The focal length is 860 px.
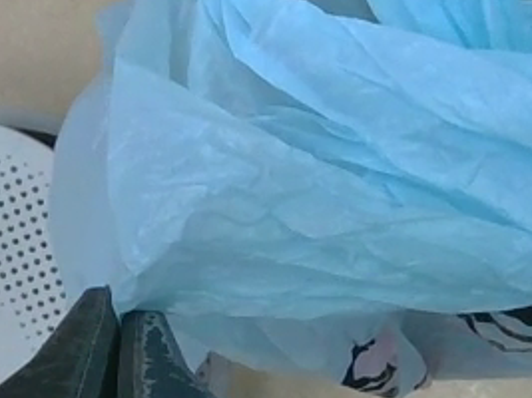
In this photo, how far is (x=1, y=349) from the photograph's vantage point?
0.292m

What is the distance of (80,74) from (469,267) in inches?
9.89

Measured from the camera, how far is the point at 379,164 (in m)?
0.125

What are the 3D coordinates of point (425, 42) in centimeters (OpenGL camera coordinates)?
(2.2, 2.2, -12.2)

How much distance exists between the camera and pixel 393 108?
0.403 ft

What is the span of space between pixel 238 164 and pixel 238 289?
2.0 centimetres

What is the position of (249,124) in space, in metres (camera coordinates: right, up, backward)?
(-0.003, 0.011, -0.130)

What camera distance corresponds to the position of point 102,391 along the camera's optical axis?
99 mm

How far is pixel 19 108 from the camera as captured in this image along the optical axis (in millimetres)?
347

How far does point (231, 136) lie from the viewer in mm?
123

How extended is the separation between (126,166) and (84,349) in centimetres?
3.1

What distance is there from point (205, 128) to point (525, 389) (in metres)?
0.250

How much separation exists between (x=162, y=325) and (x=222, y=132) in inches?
1.14

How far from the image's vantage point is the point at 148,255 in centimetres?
12.5

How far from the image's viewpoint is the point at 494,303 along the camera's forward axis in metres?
0.128

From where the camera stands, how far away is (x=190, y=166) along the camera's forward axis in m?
0.124

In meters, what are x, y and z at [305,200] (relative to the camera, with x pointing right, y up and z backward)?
(0.005, 0.000, -0.122)
